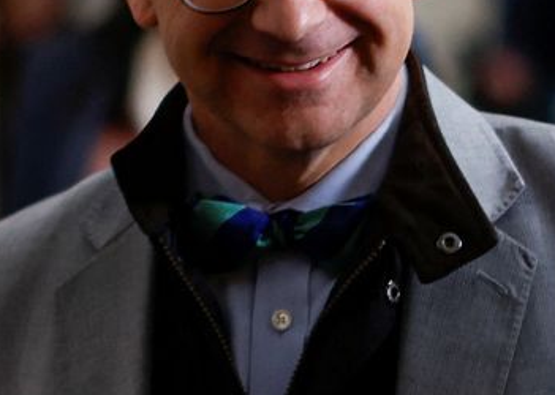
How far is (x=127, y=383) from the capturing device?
171 inches

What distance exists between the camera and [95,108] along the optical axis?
874 cm

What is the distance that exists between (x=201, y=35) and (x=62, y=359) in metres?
0.49

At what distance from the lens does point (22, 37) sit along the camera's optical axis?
549 inches

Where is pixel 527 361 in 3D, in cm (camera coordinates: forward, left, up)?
(416, -25, -17)

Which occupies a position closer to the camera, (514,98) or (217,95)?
(217,95)

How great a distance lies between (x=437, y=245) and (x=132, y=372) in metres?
0.40

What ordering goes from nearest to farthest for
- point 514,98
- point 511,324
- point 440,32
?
point 511,324 < point 514,98 < point 440,32

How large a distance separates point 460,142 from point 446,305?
242mm

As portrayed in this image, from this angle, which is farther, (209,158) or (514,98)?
(514,98)

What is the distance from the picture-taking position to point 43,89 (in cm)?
888

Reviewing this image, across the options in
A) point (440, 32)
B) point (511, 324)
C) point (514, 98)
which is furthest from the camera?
point (440, 32)

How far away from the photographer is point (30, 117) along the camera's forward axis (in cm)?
886

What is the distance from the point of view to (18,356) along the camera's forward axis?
4551 mm

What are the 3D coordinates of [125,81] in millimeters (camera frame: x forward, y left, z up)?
(8752, 326, 249)

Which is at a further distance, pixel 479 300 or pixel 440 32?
pixel 440 32

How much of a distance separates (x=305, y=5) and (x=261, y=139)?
0.21 m

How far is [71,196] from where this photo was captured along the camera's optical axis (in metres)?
4.77

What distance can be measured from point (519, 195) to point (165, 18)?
424 millimetres

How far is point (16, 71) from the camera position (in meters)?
13.7

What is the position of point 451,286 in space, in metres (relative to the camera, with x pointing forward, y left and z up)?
(4.21, -0.18, -0.09)

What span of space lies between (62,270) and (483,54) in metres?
14.9

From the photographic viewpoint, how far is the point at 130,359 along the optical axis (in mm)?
4379
